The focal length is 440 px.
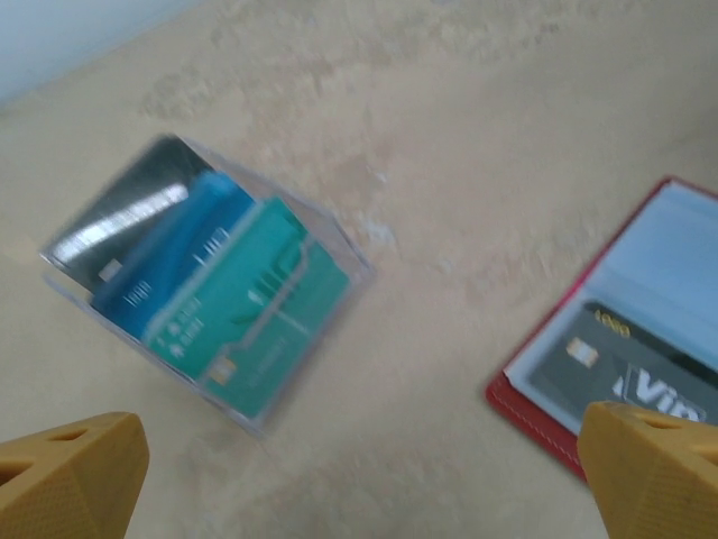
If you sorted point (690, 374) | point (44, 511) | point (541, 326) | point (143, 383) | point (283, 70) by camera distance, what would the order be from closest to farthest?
point (44, 511) → point (690, 374) → point (541, 326) → point (143, 383) → point (283, 70)

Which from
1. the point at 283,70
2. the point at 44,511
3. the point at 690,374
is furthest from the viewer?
the point at 283,70

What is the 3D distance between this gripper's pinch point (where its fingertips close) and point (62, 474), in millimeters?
54

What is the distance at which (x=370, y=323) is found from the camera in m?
0.230

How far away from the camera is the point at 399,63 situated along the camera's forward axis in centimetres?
34.2

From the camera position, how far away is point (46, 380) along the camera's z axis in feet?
0.837

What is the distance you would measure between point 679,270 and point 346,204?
0.179 m

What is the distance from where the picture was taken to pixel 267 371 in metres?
0.210

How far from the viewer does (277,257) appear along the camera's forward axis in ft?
0.711

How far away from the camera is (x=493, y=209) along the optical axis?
251 mm

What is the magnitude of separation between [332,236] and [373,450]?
0.380 feet

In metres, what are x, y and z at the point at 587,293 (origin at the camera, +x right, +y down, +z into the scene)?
(0.110, 0.013, 0.206)

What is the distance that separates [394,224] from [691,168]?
0.166m

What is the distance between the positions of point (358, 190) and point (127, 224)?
13.5cm

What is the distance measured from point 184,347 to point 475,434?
0.134 metres

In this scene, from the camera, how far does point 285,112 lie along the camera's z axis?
340mm

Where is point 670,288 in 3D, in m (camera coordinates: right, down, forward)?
(0.145, 0.010, 0.199)

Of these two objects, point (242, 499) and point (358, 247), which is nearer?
point (242, 499)

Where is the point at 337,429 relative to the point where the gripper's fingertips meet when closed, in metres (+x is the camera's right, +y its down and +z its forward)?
(-0.009, 0.042, 0.111)

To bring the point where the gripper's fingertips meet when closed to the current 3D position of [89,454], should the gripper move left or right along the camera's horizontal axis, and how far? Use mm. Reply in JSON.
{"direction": "left", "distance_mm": 48}

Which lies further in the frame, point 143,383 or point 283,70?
point 283,70

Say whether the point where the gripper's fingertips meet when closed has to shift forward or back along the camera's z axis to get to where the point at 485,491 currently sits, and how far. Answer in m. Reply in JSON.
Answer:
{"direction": "forward", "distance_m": 0.085}

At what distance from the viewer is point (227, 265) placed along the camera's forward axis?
20.5cm

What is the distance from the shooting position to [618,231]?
22.7 centimetres

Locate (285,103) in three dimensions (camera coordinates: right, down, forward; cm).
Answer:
(-5.5, -12.9, 34.6)

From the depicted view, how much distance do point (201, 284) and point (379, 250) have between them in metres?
0.102
